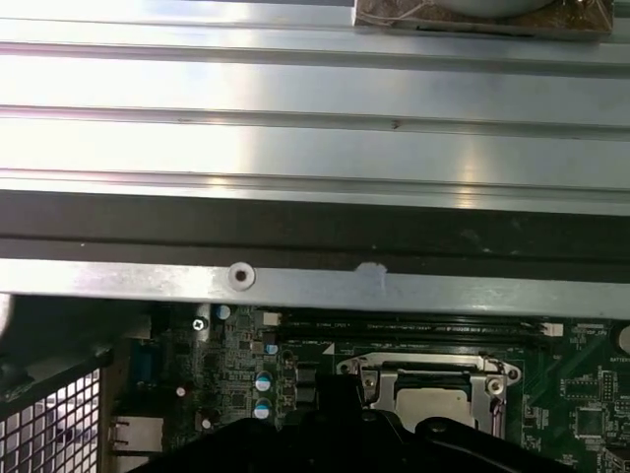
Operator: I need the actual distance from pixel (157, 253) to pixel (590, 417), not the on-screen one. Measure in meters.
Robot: 0.255 m.
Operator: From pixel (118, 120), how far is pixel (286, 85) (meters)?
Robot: 0.107 m.
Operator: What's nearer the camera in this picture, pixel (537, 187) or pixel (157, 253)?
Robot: Pixel (157, 253).
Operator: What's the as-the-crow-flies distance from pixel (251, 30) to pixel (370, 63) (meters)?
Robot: 0.078 m.
